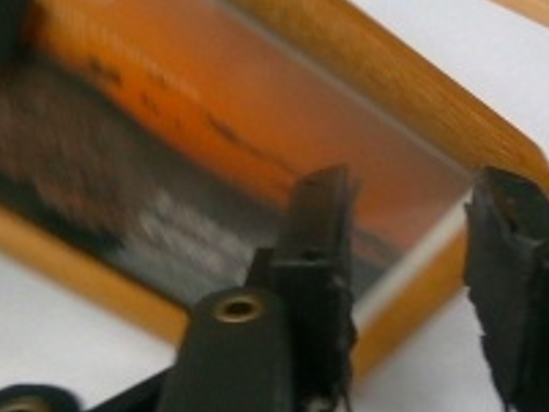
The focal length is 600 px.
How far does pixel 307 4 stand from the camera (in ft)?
0.46

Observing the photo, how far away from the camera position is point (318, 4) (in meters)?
0.14

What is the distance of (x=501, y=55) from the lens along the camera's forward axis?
1.165ft

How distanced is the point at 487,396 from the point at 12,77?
0.19 meters

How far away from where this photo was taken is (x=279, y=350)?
63mm

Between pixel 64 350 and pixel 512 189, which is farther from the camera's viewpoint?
pixel 64 350

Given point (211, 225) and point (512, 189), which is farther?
point (211, 225)

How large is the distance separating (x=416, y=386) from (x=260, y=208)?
102 mm

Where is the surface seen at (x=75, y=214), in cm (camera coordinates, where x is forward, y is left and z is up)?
(18.4, 5.8, -0.2)

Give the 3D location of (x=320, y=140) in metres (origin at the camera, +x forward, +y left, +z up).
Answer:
(0.154, -0.012, 0.017)

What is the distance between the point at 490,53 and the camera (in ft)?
1.18

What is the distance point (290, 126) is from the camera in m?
0.15

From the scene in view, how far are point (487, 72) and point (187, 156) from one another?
9.58 inches

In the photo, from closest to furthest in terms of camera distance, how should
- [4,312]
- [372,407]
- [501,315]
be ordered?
[501,315]
[372,407]
[4,312]

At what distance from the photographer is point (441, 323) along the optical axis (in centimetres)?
23.7

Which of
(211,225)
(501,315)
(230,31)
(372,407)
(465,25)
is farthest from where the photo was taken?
(465,25)

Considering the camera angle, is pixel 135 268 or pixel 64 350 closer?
pixel 135 268

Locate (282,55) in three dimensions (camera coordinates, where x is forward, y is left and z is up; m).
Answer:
(0.147, -0.002, 0.037)

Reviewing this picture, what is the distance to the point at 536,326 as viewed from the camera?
0.07 metres

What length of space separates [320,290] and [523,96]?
0.987ft

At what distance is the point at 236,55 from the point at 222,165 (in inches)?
1.21

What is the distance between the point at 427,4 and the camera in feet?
1.31

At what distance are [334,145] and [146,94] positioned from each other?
0.168 feet
